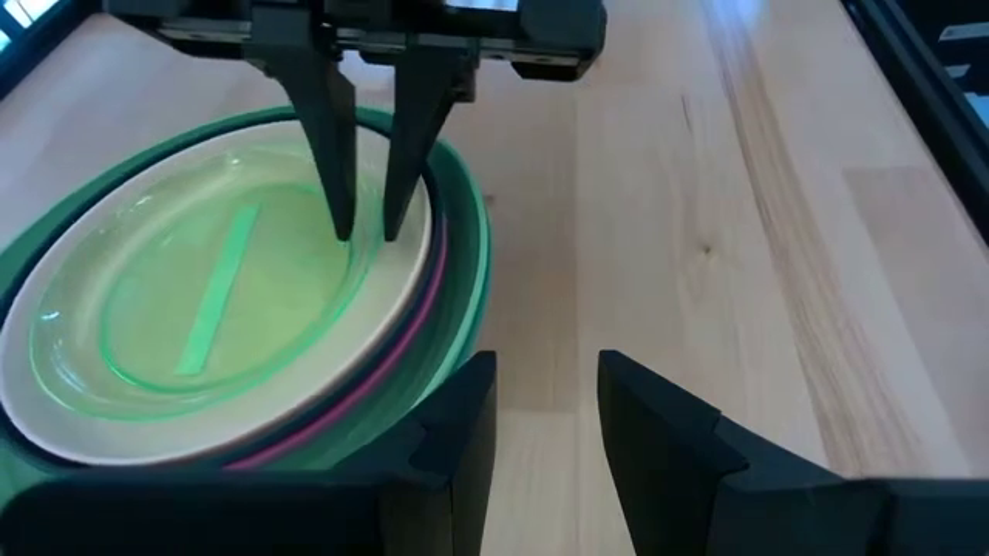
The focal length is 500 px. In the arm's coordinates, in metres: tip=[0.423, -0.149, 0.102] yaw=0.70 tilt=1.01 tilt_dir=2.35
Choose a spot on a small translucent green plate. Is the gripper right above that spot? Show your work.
Small translucent green plate: at (203, 294)
Going straight down, the gripper lands at: (560, 503)
Gap right in the image ≈ -0.165 m
Gap up in the image ≈ 0.090 m
Image right, in the arm's axes = (cos(yaw), sin(yaw)) = (cos(0.70), sin(0.70)) = (0.765, 0.644)
Image up, in the arm's axes = (-sin(yaw), cos(yaw)) = (-0.644, 0.765)
Move = gap right × image right + gap up × image up = -0.165 × (0.765, 0.644) + 0.090 × (-0.644, 0.765) = (-0.184, -0.037) m
Target = tip + move = (0.423, -0.149) + (-0.184, -0.037) = (0.239, -0.186) m
Length of the move = √((-0.184)² + (-0.037)²) = 0.188 m
Lined up (within 0.02 m)? 0.188 ≥ 0.02, so no
